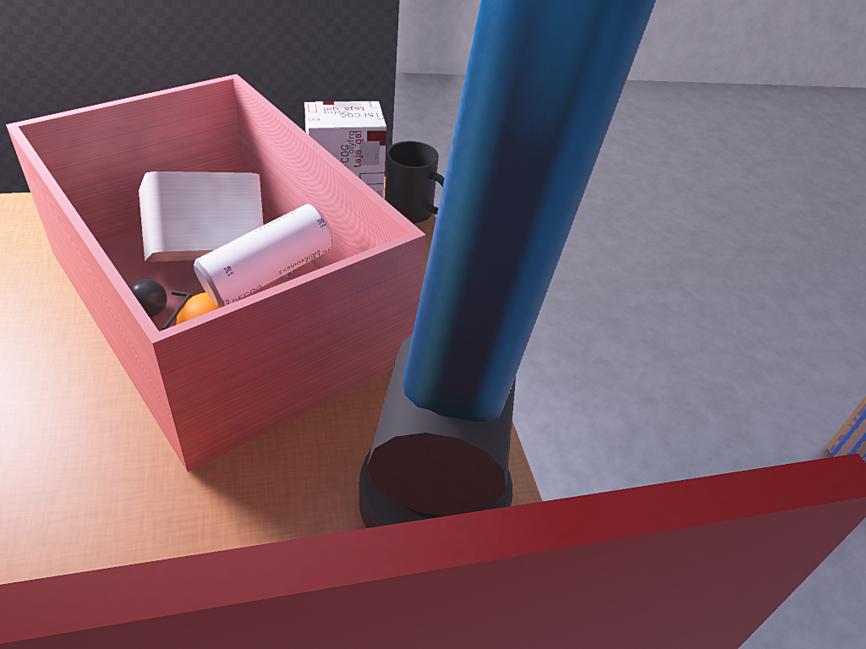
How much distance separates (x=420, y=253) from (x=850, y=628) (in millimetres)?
1455

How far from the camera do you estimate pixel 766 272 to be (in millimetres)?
2435

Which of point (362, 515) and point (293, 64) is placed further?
point (293, 64)

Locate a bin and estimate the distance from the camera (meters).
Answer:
(196, 212), 0.724 meters

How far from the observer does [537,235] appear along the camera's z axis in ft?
1.267

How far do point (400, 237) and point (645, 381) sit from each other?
1499 millimetres

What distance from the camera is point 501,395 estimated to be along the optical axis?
498 mm

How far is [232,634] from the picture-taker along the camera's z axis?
246mm

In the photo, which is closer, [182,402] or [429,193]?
[182,402]

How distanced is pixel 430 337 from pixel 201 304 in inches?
13.07

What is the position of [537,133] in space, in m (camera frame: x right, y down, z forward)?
(0.051, -0.093, 0.341)

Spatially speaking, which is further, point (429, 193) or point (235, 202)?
point (429, 193)

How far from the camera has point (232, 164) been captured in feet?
3.018

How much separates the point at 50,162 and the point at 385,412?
51.6 cm

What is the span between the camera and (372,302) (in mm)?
667

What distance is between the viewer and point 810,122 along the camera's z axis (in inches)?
130.85

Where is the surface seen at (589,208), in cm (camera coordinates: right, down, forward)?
(58.5, -43.6, 262.9)

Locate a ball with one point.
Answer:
[150,296]

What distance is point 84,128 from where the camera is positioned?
0.772 meters
